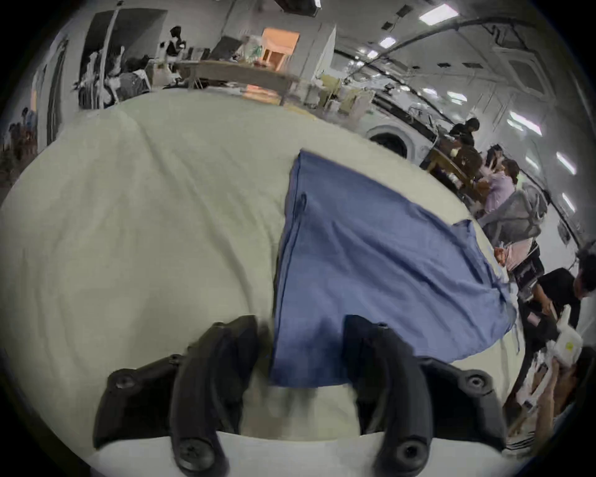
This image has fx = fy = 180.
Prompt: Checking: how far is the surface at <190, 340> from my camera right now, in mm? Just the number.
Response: 84

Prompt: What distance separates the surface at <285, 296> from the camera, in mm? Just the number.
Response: 123

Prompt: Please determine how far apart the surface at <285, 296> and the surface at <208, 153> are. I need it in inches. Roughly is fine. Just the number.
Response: 9

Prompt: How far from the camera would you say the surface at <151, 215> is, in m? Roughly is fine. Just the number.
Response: 0.12

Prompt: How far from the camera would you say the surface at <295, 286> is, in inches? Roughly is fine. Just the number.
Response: 5

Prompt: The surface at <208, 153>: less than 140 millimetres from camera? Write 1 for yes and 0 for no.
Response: 0

